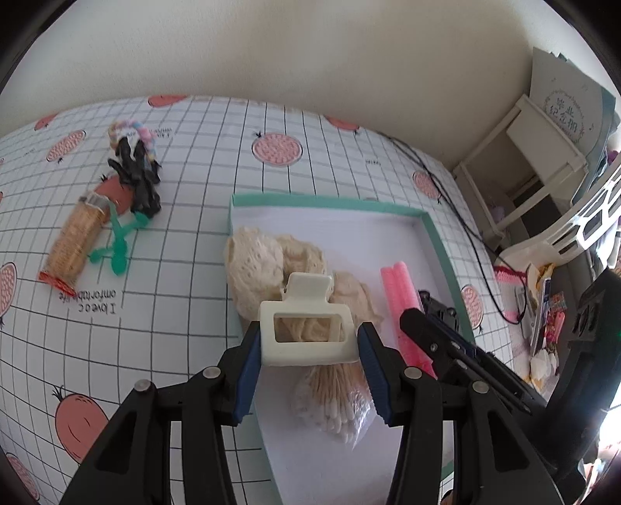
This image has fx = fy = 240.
Input: What depth would a depth sensor at the camera report for the surface at (358,183)?
Output: 0.285 metres
Input: Range to the surface at (338,298)?
Output: 0.163 metres
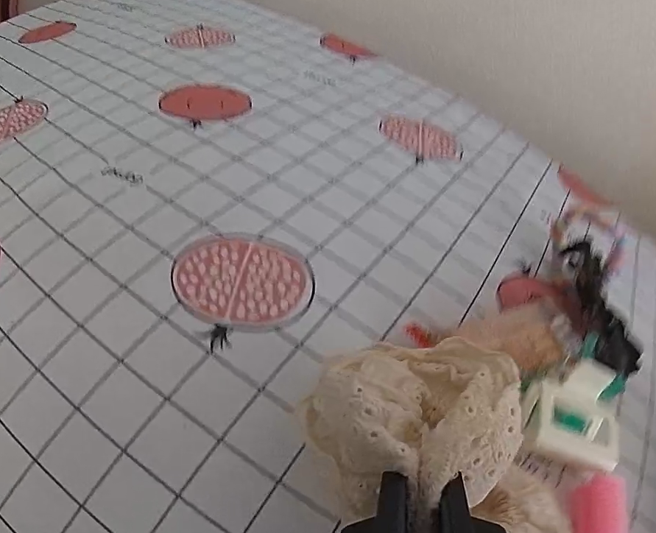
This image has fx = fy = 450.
Input: What depth would a depth sensor at the camera report for the surface at (358,51)?
Output: 0.455 metres
Input: Range to the surface at (261,378)?
Output: 0.190 metres
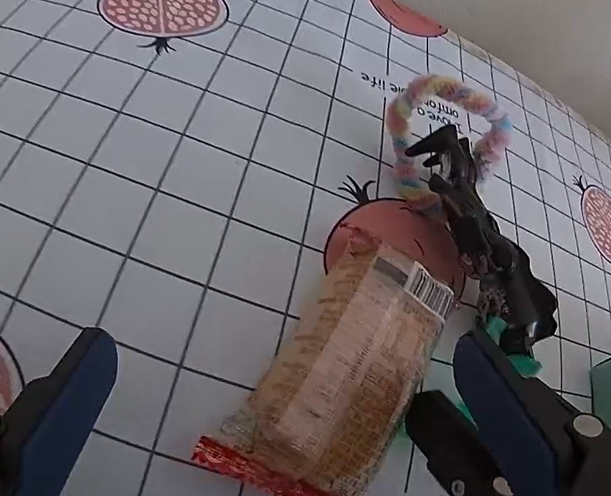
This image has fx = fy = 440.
Input: What depth would a depth sensor at the camera report for the surface at (274,117)?
Output: 0.189 metres
Input: Range to the surface at (409,222)?
Output: 0.190 metres
